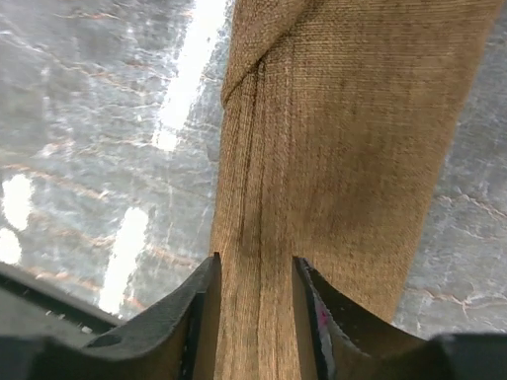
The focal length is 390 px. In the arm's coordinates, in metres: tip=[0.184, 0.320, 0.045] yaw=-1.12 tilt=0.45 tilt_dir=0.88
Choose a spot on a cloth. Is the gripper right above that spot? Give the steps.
Cloth: at (349, 76)
Spot straight below the gripper: (264, 240)
Offset right in the image: about 0.029 m
Offset up in the image: about 0.067 m
Image right, in the arm's axes = (cos(yaw), sin(yaw)) = (cos(-1.12), sin(-1.12)) = (0.436, -0.900)
Image up, in the arm's axes = (-sin(yaw), cos(yaw)) = (0.900, 0.436)
Move = offset right * image right + offset up * image up = 0.029 * (0.436, -0.900) + 0.067 * (0.900, 0.436) = (0.073, 0.003) m
Target = tip + move = (0.184, 0.320) + (0.073, 0.003) = (0.257, 0.323) m
Length of the move = sqrt(0.073^2 + 0.003^2) = 0.073 m
Lined up (within 0.02 m)? 0.073 >= 0.02, so no
